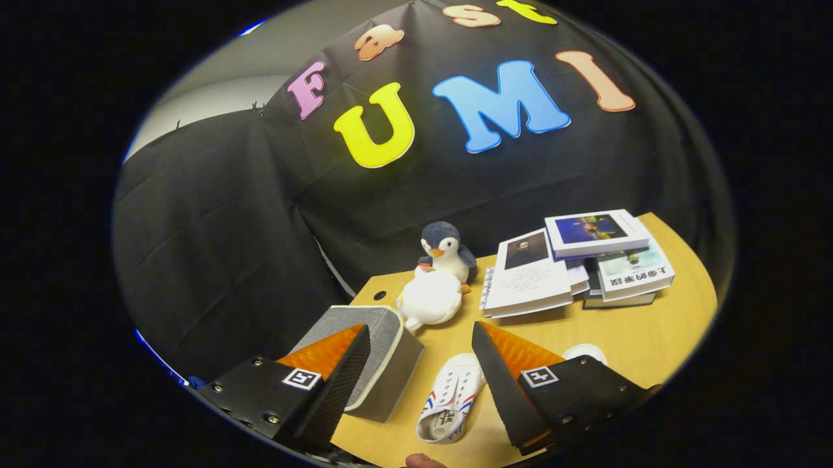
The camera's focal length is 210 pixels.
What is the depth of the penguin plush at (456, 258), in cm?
56.5
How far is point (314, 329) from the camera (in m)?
0.418
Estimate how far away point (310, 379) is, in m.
0.062
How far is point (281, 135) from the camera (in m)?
0.867
